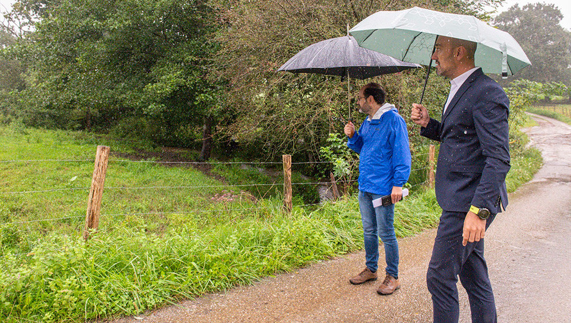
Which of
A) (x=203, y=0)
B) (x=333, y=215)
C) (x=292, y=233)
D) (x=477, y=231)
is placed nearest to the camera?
(x=477, y=231)

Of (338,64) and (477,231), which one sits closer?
(477,231)

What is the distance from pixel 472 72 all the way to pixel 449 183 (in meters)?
0.70

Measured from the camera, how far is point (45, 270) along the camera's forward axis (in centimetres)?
322

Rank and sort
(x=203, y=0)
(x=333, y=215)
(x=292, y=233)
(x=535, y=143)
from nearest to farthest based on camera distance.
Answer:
(x=292, y=233)
(x=333, y=215)
(x=203, y=0)
(x=535, y=143)

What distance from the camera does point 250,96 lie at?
368 inches

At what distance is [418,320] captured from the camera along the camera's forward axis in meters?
3.17

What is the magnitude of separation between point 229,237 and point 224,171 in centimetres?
980

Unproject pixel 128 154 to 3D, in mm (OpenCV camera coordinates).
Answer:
(-6869, -315, 16328)

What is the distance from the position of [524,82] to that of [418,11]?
43.1 feet

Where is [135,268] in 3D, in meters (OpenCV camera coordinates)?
(-1.42, 1.01, 3.53)

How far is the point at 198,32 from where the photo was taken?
13.2 metres

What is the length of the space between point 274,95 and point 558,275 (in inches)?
254

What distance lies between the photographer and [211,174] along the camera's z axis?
13.6 m

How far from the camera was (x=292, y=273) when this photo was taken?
13.5 feet

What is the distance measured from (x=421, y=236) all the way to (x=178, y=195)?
6.77 metres

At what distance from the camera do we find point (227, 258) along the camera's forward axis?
12.9 feet

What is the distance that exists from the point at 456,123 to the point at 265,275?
2563mm

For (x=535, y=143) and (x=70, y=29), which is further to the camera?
(x=535, y=143)

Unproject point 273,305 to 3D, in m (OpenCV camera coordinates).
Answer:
(-0.11, 1.32, 3.43)

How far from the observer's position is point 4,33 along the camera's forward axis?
129 ft

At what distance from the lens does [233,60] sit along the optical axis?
986 centimetres
